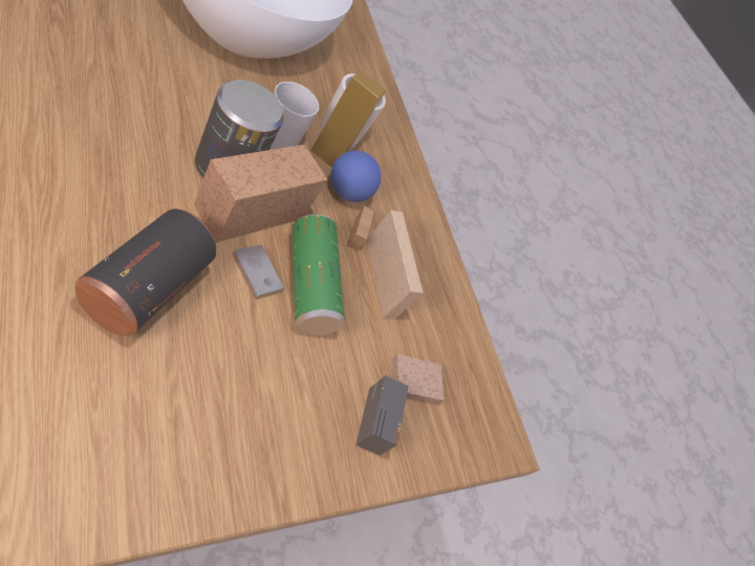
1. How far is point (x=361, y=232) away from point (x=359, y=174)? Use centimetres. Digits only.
7
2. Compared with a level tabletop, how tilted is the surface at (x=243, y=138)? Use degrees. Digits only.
90
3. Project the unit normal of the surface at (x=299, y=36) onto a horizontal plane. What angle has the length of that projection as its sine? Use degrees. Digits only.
78
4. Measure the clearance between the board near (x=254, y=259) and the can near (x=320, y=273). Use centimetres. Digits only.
1
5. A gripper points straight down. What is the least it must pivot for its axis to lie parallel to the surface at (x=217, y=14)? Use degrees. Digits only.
18
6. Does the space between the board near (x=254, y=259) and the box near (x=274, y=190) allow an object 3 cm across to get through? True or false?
false
